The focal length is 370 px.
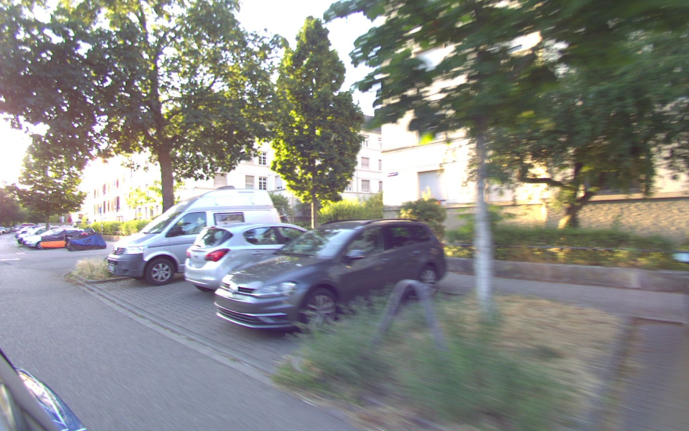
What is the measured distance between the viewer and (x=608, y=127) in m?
7.67

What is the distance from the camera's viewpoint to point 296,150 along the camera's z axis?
19.3 metres

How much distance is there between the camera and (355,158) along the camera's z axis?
18.2m

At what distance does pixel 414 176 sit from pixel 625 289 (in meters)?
12.5

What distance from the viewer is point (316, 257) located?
5112 mm

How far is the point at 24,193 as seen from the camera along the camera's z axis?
3195 centimetres

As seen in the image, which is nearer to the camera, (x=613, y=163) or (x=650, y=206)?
(x=613, y=163)

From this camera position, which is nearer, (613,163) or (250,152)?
(613,163)

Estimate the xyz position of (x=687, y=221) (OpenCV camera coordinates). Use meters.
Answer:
(10.37, 0.18, 11.22)

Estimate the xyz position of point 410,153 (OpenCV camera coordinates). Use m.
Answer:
(3.40, -3.13, 19.02)

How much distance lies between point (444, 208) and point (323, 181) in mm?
5229

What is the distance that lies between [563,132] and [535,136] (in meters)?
0.66

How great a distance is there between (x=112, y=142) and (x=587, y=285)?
1462 cm

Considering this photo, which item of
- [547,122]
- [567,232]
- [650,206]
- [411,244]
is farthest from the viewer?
[650,206]

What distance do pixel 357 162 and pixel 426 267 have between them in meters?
11.7

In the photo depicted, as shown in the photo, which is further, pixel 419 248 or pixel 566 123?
pixel 566 123

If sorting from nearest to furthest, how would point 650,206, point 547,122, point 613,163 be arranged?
1. point 547,122
2. point 613,163
3. point 650,206

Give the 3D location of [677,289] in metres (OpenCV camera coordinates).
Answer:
(5.93, 1.28, 6.61)

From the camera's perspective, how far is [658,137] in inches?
308

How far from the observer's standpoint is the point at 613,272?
7300mm

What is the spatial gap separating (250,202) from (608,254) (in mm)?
9031

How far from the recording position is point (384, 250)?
582cm

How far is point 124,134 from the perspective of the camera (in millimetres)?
12500
